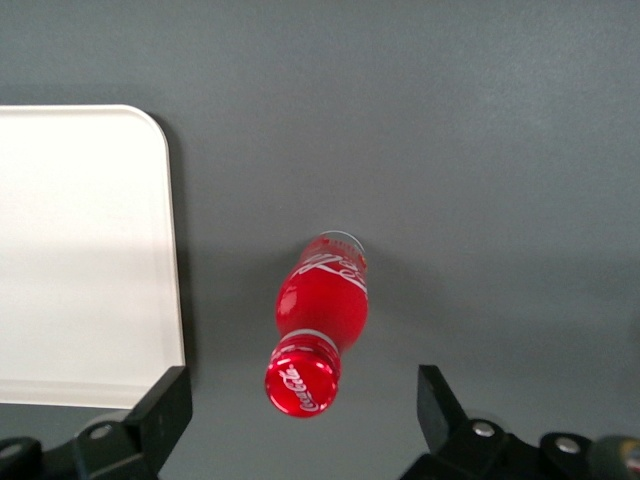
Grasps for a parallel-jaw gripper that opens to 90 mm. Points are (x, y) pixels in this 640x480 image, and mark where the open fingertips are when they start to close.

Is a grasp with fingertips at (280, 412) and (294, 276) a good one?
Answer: Yes

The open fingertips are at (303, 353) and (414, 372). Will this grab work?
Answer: No

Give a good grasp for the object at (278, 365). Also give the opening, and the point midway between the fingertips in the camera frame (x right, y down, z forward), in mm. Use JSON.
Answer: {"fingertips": [[255, 337], [365, 361]], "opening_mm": 50, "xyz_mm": [-6, 48, 170]}

